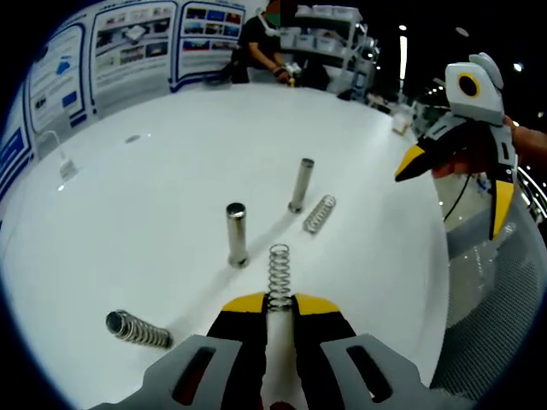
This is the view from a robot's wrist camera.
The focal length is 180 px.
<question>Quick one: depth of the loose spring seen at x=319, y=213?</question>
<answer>0.178 m</answer>
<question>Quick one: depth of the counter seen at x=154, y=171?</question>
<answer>0.208 m</answer>
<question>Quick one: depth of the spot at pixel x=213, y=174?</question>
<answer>0.216 m</answer>
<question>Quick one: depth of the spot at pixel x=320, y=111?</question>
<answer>0.581 m</answer>
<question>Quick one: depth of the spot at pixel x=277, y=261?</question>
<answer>0.142 m</answer>
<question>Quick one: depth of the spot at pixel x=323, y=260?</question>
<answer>0.149 m</answer>
